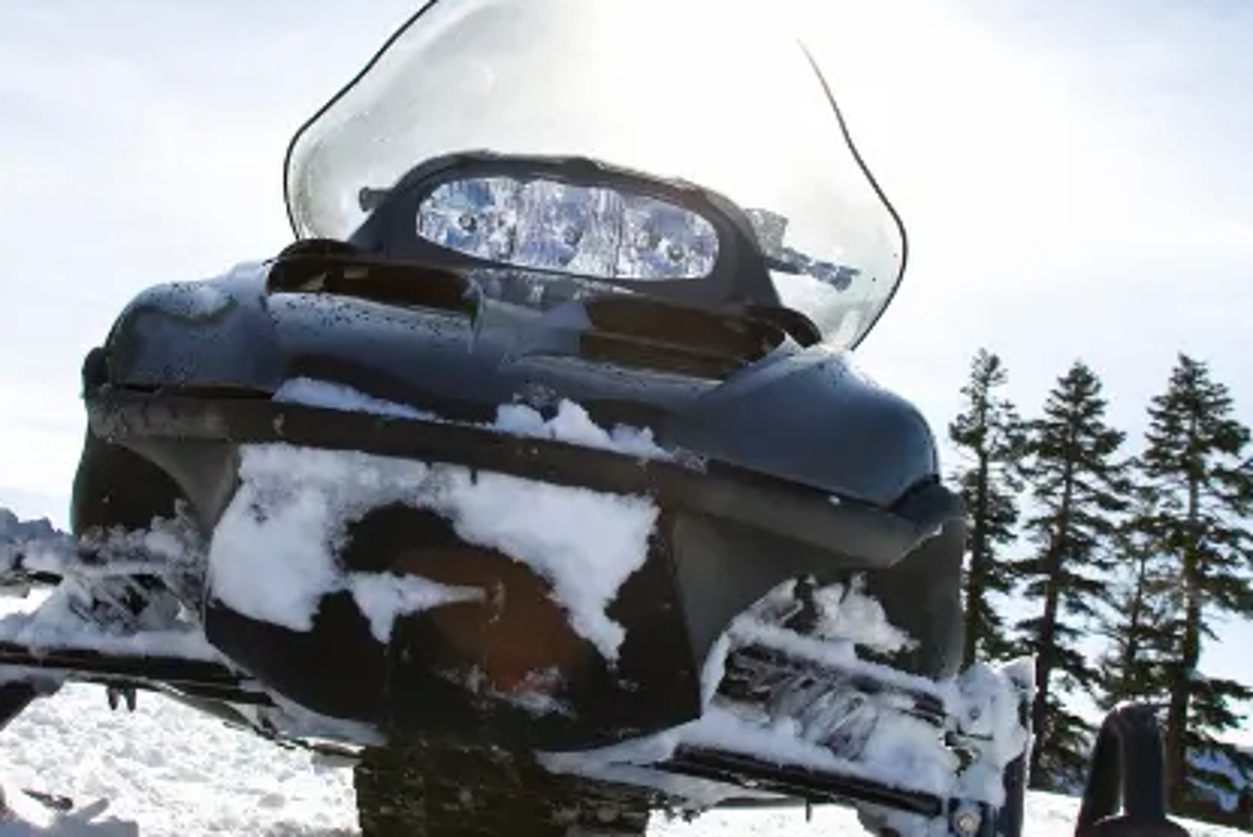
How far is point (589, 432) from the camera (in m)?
2.02
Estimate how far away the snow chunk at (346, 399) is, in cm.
205.1
